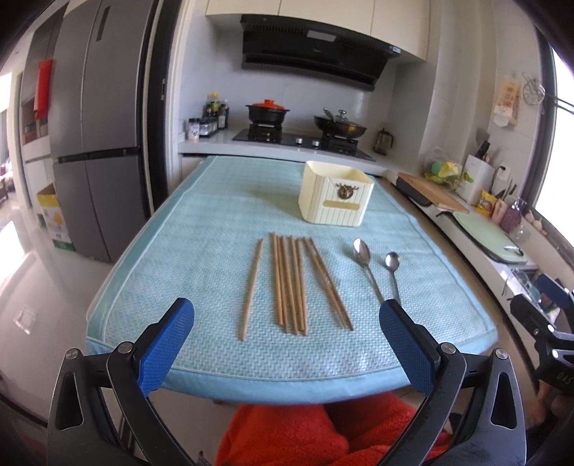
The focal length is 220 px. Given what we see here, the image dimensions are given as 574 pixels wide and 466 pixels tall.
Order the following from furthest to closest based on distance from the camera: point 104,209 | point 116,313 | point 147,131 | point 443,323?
point 104,209 → point 147,131 → point 443,323 → point 116,313

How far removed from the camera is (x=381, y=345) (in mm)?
278

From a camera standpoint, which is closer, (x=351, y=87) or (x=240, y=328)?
(x=240, y=328)

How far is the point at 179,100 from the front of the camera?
0.76 metres

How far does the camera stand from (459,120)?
82.5 centimetres

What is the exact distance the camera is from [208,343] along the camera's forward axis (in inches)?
9.84

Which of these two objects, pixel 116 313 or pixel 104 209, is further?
pixel 104 209

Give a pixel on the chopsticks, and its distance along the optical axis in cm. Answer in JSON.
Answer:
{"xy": [290, 283], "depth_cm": 36.3}

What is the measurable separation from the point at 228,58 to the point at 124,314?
5.074 feet

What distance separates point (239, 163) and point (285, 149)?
0.717 ft

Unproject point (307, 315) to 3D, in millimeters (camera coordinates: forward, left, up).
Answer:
(314, -33, -117)

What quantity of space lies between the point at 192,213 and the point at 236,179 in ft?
0.86

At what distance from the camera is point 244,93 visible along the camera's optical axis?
1.24 metres

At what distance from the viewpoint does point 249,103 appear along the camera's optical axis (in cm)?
128.1

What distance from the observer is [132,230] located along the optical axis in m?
1.05

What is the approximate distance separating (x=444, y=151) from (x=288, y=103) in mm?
1035

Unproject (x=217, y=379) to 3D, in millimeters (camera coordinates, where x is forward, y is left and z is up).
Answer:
(220, 82, -172)

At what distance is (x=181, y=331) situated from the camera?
0.09m
